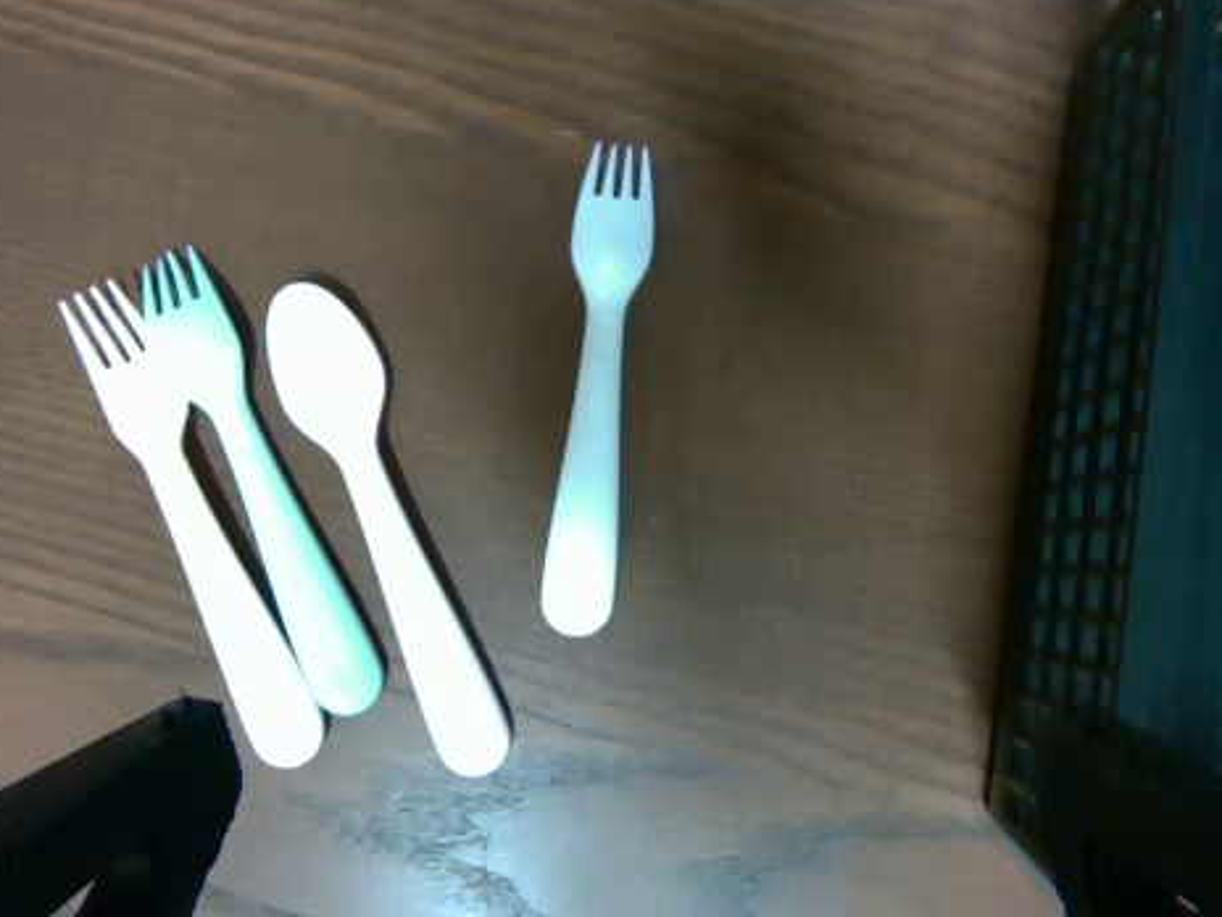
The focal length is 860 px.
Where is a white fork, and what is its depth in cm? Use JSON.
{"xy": [617, 196], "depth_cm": 27.9}
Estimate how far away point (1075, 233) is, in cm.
26.9
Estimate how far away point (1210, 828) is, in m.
0.067
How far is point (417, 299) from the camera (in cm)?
28.0
